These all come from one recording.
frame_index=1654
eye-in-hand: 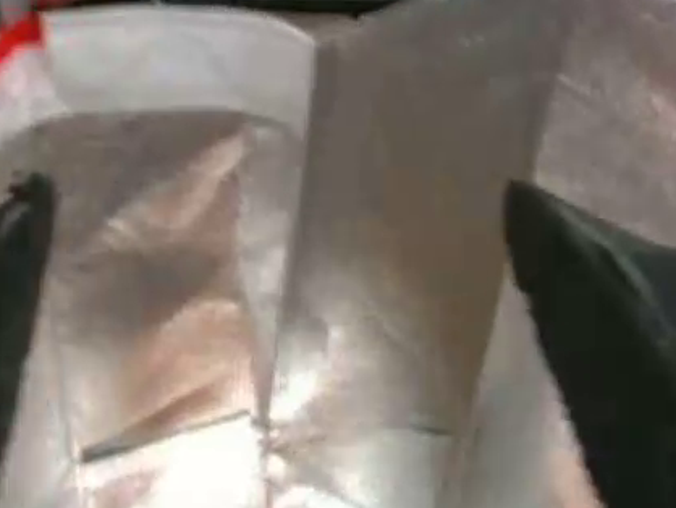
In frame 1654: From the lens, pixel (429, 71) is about 0.300 m away.
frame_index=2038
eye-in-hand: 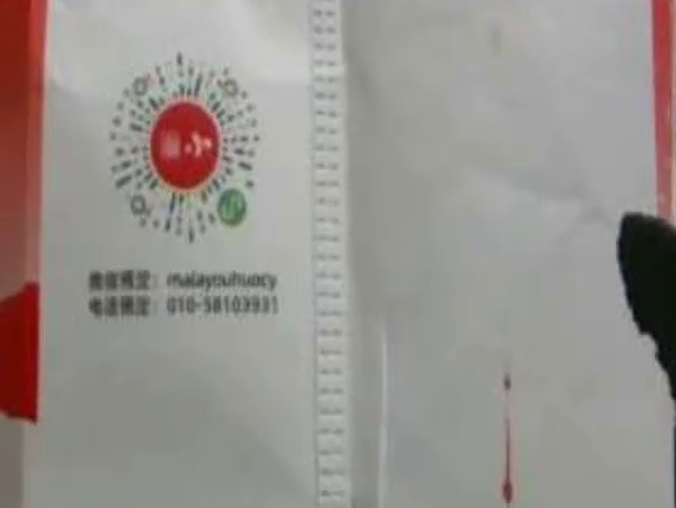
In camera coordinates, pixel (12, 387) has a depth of 0.232 m.
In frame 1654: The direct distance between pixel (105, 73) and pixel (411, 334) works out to 0.164 m.
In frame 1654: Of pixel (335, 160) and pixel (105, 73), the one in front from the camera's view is pixel (105, 73).
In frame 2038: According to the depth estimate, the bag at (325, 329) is 0.242 m from the camera.
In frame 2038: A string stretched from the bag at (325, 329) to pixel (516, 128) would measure 0.076 m.
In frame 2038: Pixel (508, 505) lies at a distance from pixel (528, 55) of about 0.104 m.
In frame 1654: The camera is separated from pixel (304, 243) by 0.319 m.
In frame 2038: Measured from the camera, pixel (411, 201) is 0.250 m away.
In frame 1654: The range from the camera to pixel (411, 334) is 0.354 m.
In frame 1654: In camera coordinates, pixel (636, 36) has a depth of 0.305 m.
